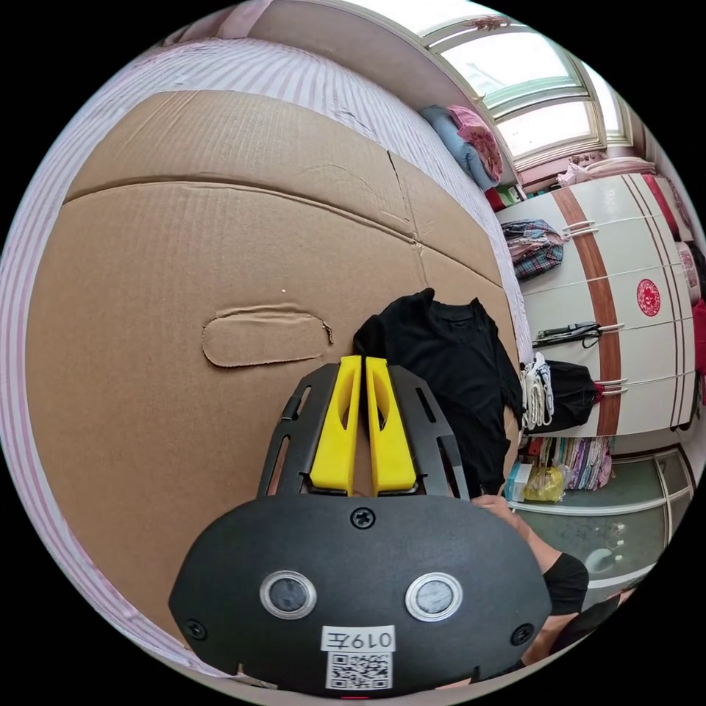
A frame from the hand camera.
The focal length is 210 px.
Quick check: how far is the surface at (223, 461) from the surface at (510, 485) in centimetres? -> 303.9
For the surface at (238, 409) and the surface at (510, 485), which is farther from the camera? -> surface at (510, 485)
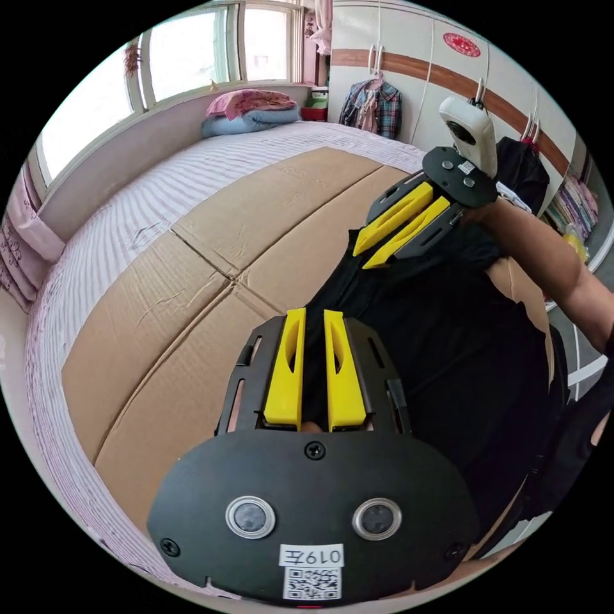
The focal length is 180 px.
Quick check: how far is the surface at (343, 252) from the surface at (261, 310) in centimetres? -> 19.5
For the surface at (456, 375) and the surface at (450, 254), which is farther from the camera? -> surface at (450, 254)
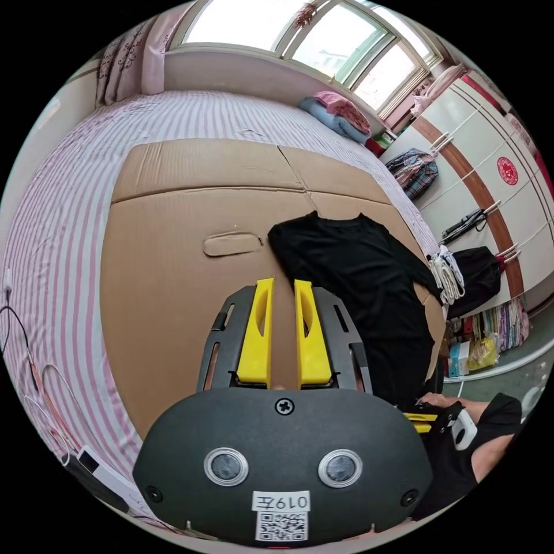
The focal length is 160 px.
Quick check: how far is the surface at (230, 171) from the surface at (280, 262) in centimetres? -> 32.8
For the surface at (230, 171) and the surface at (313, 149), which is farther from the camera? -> surface at (313, 149)
